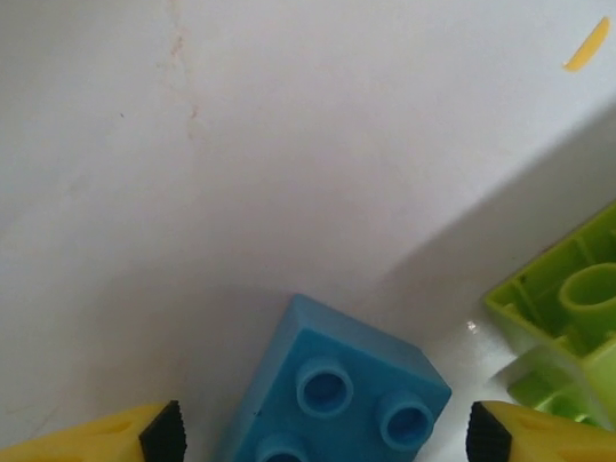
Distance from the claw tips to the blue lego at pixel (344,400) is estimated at 1.8 centimeters.
